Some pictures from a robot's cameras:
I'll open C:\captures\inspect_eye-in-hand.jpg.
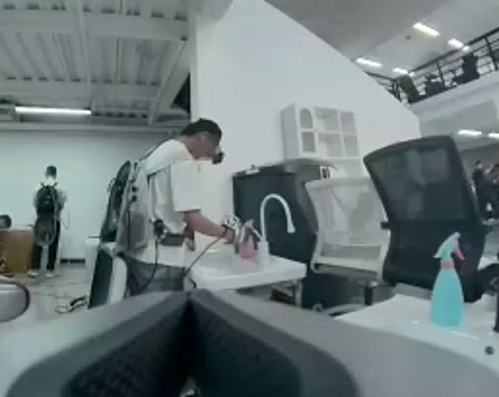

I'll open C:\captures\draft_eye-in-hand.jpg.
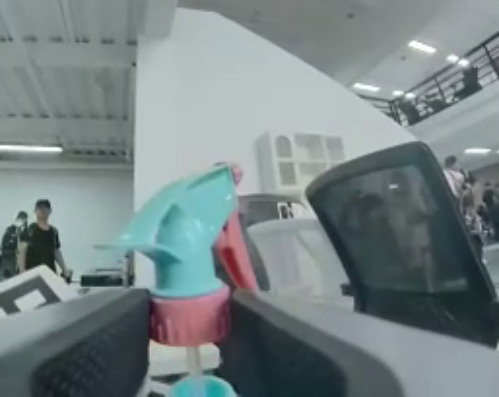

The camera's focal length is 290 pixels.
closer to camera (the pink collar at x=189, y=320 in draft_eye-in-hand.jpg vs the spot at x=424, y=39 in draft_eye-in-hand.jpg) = The pink collar at x=189, y=320 in draft_eye-in-hand.jpg.
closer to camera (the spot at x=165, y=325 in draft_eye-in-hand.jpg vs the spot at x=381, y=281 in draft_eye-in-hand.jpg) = The spot at x=165, y=325 in draft_eye-in-hand.jpg.
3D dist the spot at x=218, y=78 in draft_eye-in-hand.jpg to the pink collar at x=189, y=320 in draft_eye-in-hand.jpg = 3.18 m.
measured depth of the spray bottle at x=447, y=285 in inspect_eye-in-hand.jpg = 0.66 m.
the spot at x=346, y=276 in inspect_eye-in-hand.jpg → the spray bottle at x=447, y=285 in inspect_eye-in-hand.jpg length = 0.95 m.
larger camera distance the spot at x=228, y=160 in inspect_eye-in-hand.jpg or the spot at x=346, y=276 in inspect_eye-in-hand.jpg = The spot at x=228, y=160 in inspect_eye-in-hand.jpg.
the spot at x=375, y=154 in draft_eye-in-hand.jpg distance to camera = 0.58 m.
